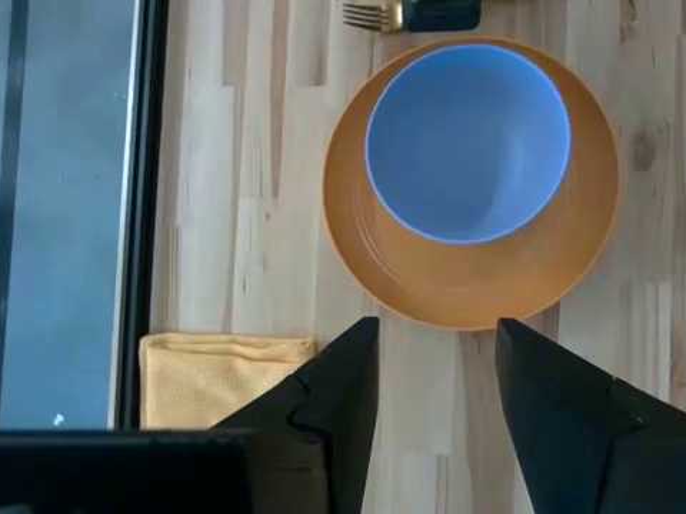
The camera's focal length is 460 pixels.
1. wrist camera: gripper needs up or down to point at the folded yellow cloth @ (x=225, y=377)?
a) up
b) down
b
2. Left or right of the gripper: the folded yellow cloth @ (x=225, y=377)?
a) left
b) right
a
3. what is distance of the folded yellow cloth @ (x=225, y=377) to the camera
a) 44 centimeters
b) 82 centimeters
a
